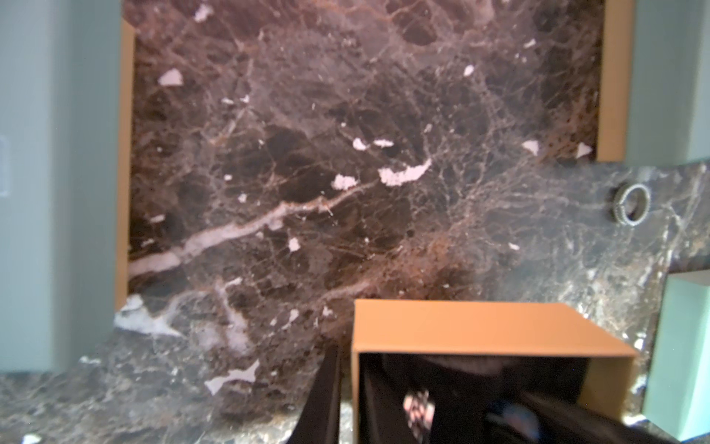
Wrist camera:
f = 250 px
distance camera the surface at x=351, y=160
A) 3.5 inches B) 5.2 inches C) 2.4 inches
A) 3.5 inches

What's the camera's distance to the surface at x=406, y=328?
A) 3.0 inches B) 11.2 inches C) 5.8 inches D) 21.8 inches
A) 3.0 inches

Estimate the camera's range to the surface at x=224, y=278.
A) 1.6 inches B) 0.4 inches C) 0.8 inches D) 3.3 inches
D) 3.3 inches

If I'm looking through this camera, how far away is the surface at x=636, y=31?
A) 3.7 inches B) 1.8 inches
A) 3.7 inches

